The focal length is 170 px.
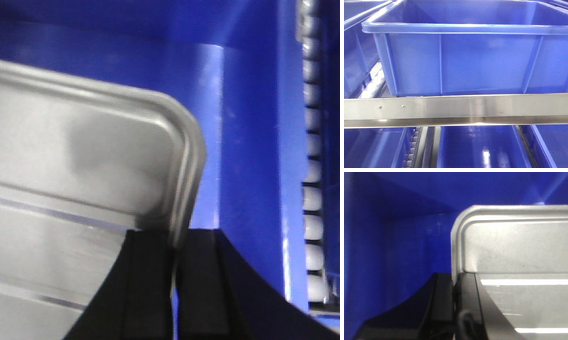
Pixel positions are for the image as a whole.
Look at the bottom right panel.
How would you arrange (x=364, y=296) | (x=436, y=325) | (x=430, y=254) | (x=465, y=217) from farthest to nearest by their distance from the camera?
(x=430, y=254) → (x=364, y=296) → (x=465, y=217) → (x=436, y=325)

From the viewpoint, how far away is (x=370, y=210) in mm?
293

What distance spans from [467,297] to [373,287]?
0.24 meters

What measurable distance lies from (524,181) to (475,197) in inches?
3.65

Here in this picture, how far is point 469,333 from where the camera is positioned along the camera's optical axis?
0.07 metres

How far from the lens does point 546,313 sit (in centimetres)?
13.6

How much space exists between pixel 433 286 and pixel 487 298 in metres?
0.03

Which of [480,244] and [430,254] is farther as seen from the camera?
[430,254]

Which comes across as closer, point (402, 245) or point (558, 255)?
point (558, 255)

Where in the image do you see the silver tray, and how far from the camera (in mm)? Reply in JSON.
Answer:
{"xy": [512, 248], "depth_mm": 133}

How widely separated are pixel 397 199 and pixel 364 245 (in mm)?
102

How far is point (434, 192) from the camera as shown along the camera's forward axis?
320 millimetres

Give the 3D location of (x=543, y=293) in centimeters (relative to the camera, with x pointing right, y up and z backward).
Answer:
(7.2, -3.6, -13.7)

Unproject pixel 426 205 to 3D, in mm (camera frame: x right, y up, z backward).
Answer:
(-50, 86, -347)

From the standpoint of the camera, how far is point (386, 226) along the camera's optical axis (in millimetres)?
380

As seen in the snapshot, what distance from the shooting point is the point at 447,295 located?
0.315ft

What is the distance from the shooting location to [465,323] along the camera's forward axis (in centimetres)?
6.9

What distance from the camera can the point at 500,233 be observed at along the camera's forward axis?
0.13 meters
